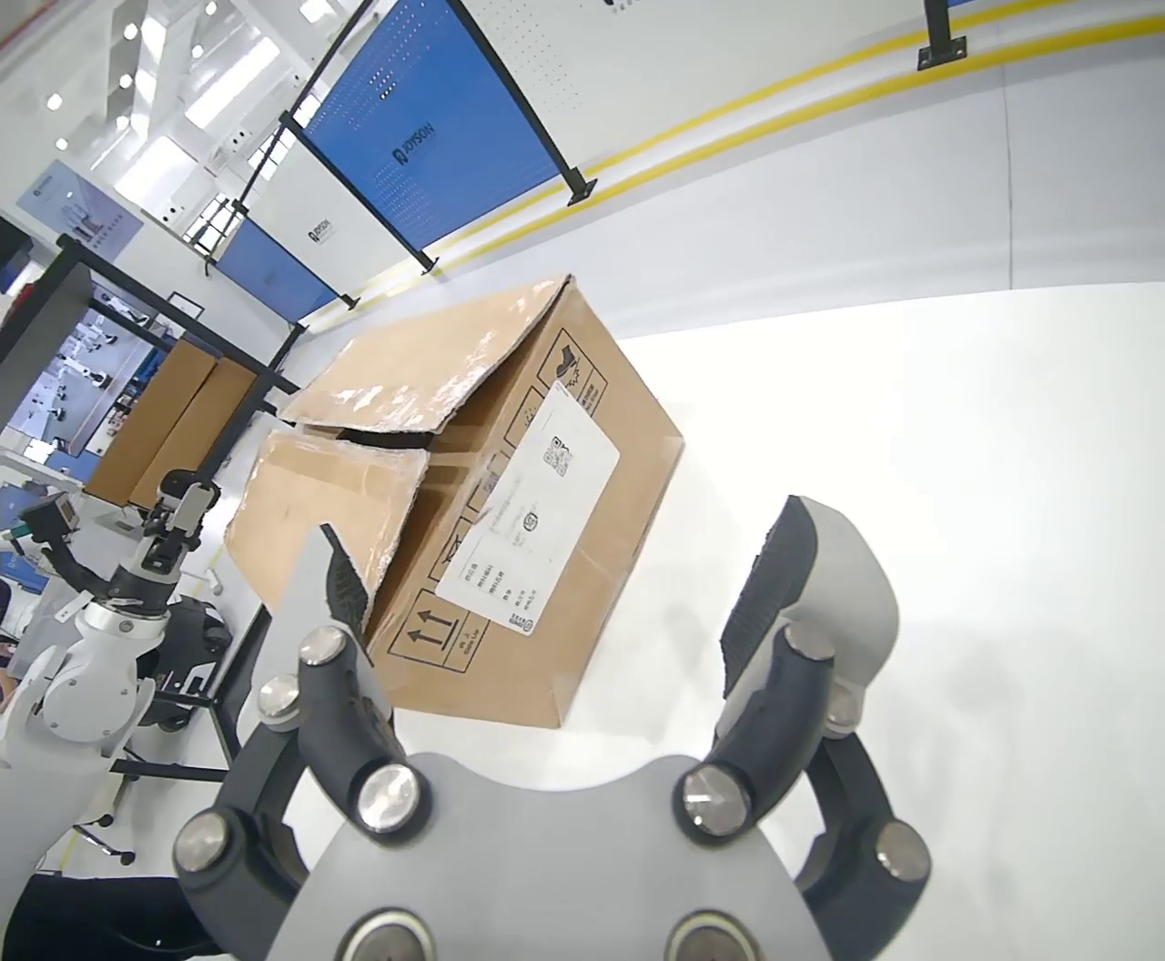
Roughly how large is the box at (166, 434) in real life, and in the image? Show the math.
Real span ≈ 27.4 cm
Endpoints: (120, 505), (216, 359)
Span in pixels = sqrt((216 - 120)^2 + (505 - 359)^2) = 175 px
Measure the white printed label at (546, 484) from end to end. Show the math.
Real span ≈ 12.5 cm
Endpoints: (481, 615), (584, 409)
Span in pixels = sqrt((584 - 481)^2 + (615 - 409)^2) = 230 px
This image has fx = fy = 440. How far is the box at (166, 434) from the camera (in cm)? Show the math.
Depth = focal length * real span / span in pixels = 440 * 27.4 / 175 = 68.9 cm
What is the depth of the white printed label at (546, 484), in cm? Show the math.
Depth = focal length * real span / span in pixels = 440 * 12.5 / 230 = 23.9 cm
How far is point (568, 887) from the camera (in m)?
0.047
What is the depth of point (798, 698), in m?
0.067
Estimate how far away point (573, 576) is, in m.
0.274
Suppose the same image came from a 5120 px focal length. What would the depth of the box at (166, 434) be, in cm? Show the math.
Depth = focal length * real span / span in pixels = 5120 * 27.4 / 175 = 801.6 cm
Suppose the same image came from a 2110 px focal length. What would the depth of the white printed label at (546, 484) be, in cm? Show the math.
Depth = focal length * real span / span in pixels = 2110 * 12.5 / 230 = 114.7 cm
